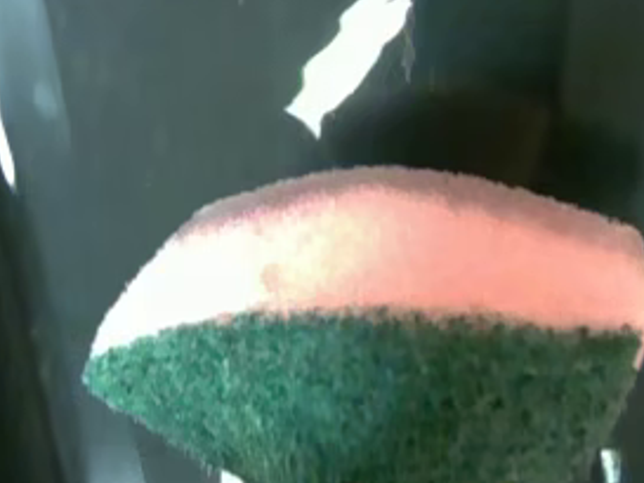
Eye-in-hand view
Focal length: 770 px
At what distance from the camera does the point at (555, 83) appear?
119 millimeters
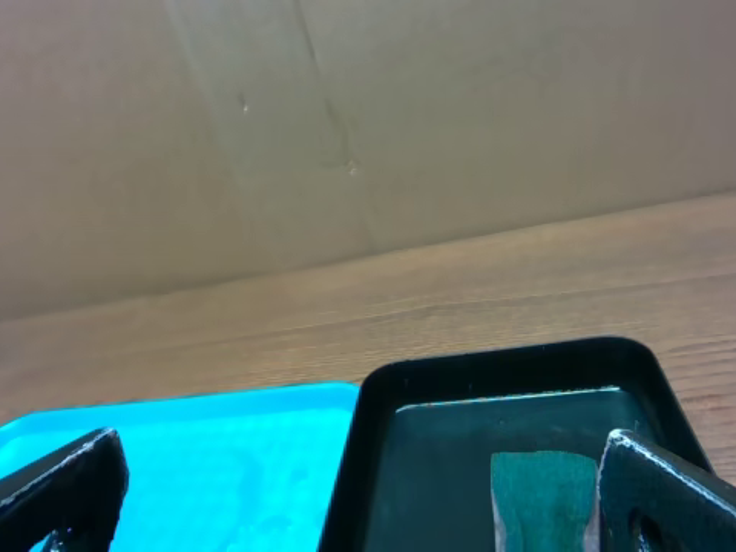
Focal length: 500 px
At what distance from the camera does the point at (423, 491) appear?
306 millimeters
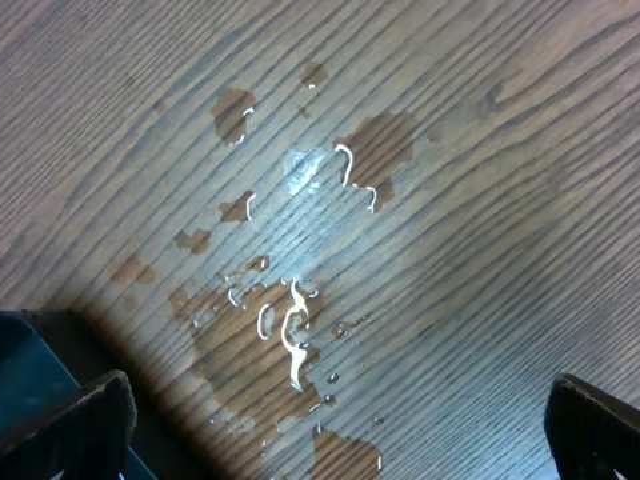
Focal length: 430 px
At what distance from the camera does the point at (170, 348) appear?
242 millimeters
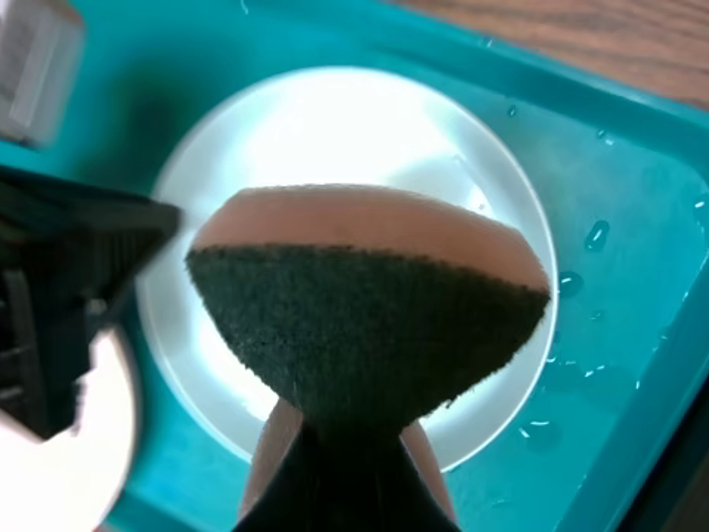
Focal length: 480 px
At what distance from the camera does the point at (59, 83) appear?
128 millimeters
